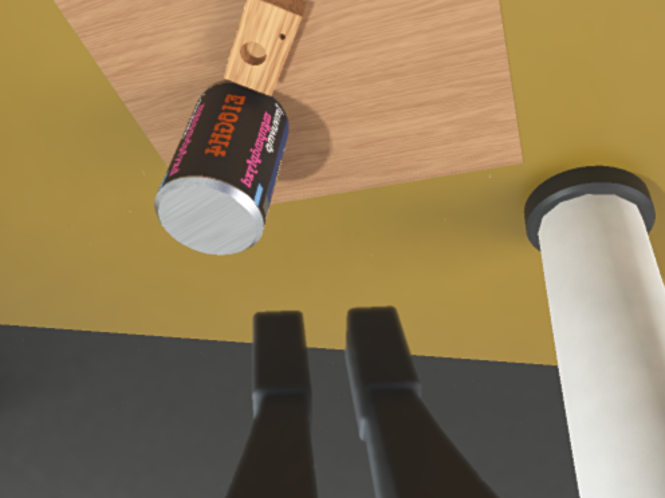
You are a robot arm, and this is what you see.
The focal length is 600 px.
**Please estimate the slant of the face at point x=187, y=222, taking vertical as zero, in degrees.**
90

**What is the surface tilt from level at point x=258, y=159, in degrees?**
90

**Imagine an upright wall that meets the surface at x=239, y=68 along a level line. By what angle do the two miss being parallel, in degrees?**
89

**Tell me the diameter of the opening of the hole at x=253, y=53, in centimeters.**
1.8

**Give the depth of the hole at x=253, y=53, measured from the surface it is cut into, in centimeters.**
1.0

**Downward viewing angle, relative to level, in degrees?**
40

